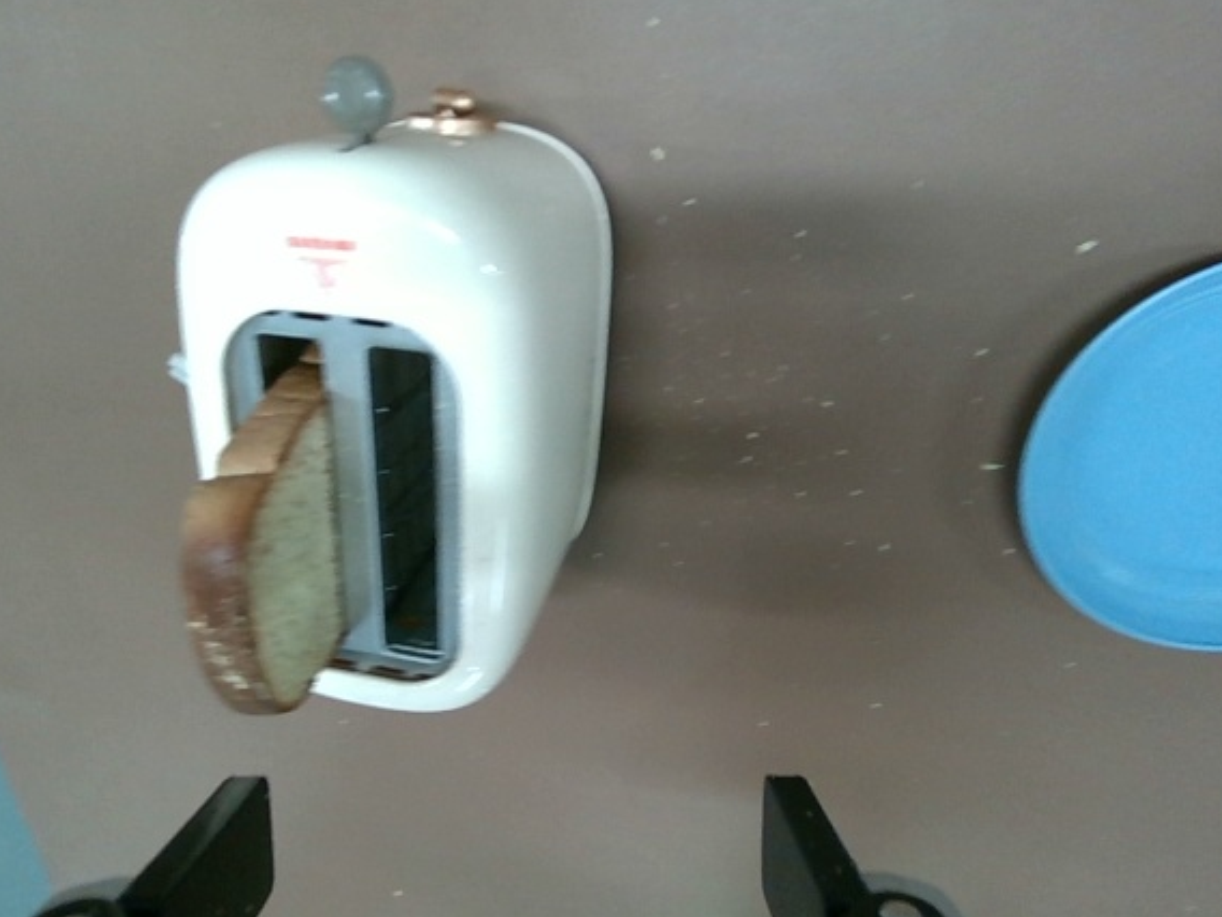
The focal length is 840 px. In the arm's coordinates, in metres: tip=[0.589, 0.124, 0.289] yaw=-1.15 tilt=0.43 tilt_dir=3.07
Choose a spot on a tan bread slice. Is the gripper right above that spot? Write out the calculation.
Tan bread slice: pixel (261, 571)
Going straight down, the gripper lands at: (671, 343)
Offset right in the image ≈ -0.104 m
Offset up in the image ≈ -0.010 m
Image right, in the arm's axes = (cos(yaw), sin(yaw)) = (cos(-1.15), sin(-1.15)) = (0.408, -0.913)
Image up, in the arm's axes = (-sin(yaw), cos(yaw)) = (0.913, 0.408)
Move = offset right · image right + offset up · image up = -0.104 · (0.408, -0.913) + (-0.010) · (0.913, 0.408) = (-0.052, 0.091) m
Goal = tip + move = (0.589, 0.124) + (-0.052, 0.091) = (0.537, 0.215) m
Length of the move = √((-0.052)² + 0.091²) = 0.105 m
Lined up (within 0.02 m)? 0.105 ≥ 0.02, so no
